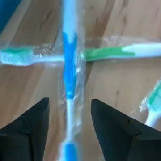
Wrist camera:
**I'd like the distance from the camera to the green toothbrush @ (123, 51).
A) 15.0cm
B) 7.9cm
C) 4.2cm**
A)

**In this picture, how far from the camera is the blue toothbrush @ (69, 76)?
A) 35.8cm
B) 21.8cm
C) 13.3cm**
C)

**Estimate the real-world distance between the green toothbrush @ (123, 51) and the blue toothbrush @ (69, 76).
A) 24.1cm
B) 12.0cm
C) 48.6cm
D) 5.9cm**
D)

**distance camera the point at (131, 30)
A) 16.4cm
B) 35.6cm**
A)

**Next, the distance between the point at (52, 34) and the point at (86, 124).
A) 9.6cm
B) 4.5cm**
A)

